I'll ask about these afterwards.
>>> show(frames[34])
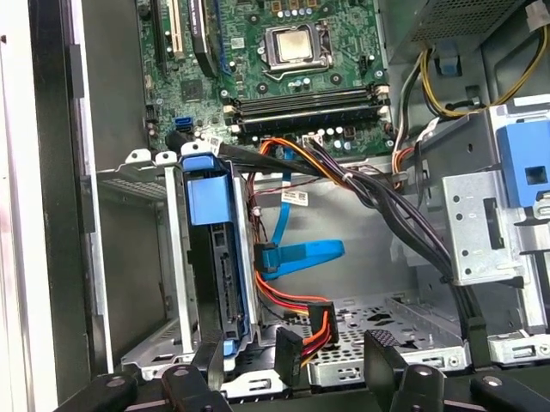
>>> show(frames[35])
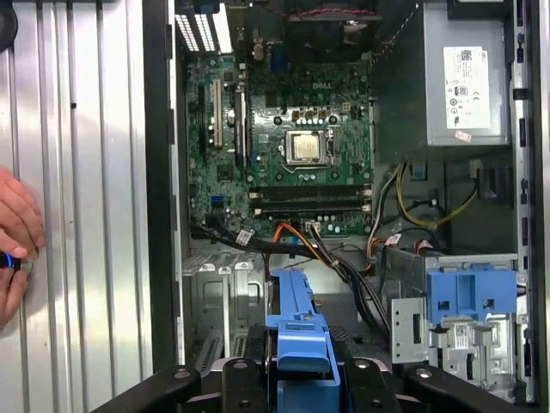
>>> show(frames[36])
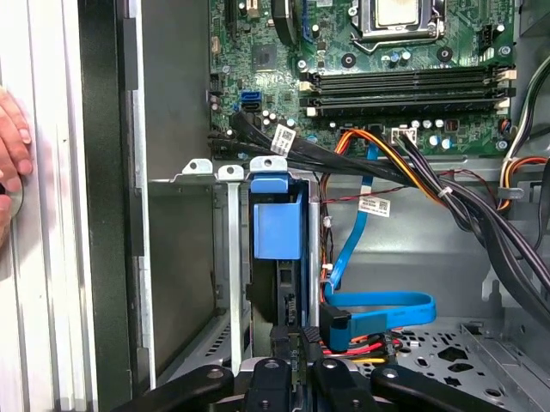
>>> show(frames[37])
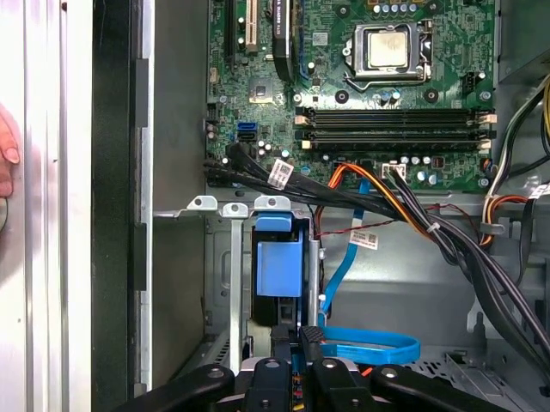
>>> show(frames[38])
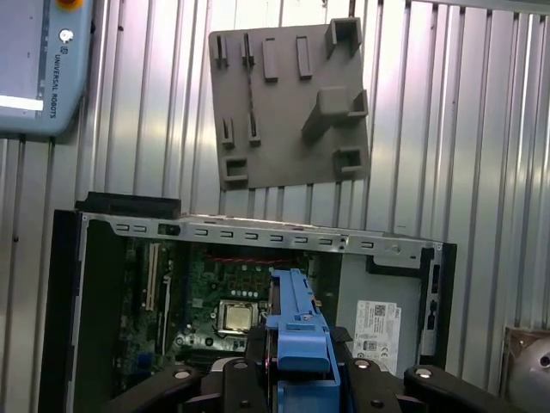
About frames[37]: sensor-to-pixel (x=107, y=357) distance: 0.16 meters
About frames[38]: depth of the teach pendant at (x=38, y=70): 0.43 meters
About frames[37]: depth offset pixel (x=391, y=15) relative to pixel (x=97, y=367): 0.13 meters
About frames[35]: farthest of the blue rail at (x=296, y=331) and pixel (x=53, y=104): Pixel (x=53, y=104)
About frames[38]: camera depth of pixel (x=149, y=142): 0.47 meters
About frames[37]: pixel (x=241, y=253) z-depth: 0.17 meters
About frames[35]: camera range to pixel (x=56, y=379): 0.46 meters
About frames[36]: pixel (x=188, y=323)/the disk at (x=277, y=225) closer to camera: The disk at (x=277, y=225)
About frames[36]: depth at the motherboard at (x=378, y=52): 0.28 meters
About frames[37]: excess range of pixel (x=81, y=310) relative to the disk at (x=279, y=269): 0.19 meters
